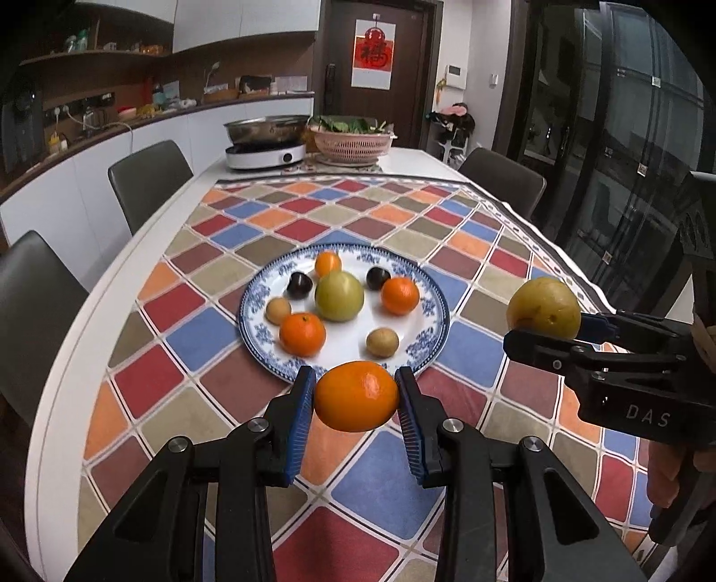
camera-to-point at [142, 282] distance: 0.302 meters
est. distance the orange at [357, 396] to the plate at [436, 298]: 0.217 meters
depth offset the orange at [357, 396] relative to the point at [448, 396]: -0.119 meters
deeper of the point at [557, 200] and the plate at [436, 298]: the point at [557, 200]
